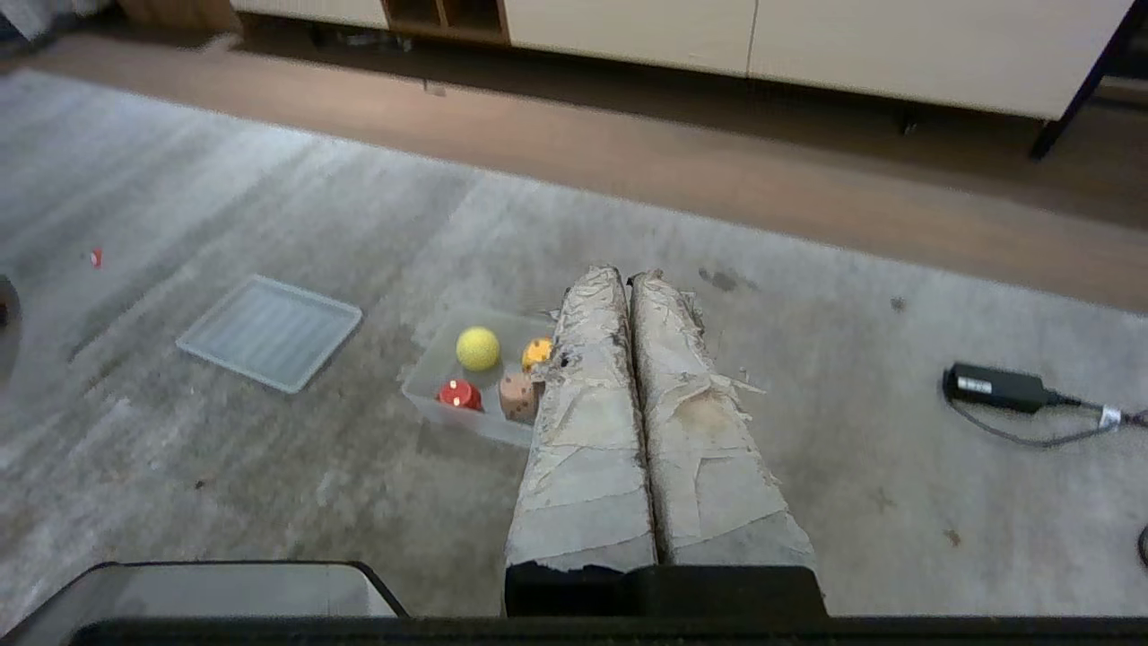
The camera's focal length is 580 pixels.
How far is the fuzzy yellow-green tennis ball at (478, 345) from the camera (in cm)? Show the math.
Actual span ≈ 6.7 cm
Edges: (478, 327), (478, 371)
Apparent span = 371 - 327 = 44 px
Distance = focal length * actual span / apparent span = 580 * 6.7 / 44 = 88.3 cm
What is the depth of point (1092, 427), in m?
0.78
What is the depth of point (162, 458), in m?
0.85
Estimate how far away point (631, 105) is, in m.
1.40
